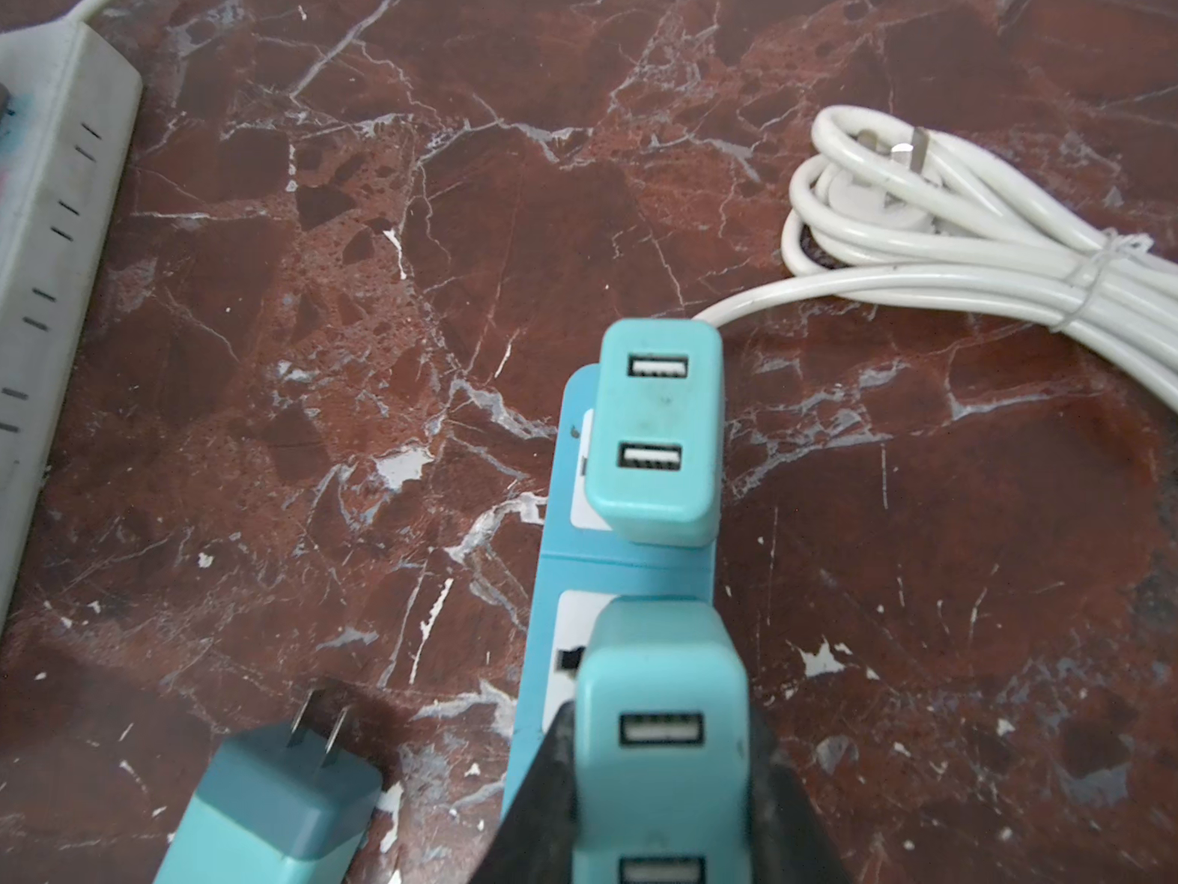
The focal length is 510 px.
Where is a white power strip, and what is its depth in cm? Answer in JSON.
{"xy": [90, 117], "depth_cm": 23.7}
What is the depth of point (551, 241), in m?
0.211
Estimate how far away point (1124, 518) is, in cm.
15.8
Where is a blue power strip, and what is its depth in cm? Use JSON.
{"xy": [594, 567], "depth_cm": 13.9}
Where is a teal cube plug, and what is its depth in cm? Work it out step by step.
Location: (654, 451)
Opposite edges: (593, 428), (721, 435)
Apparent size = √((721 − 593)² + (435 − 428)²) = 128 px
Real size ≈ 2.5 cm
Distance = focal length × real size / apparent size = 510 × 2.5 / 128 = 10.0 cm
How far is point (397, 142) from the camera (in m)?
0.237
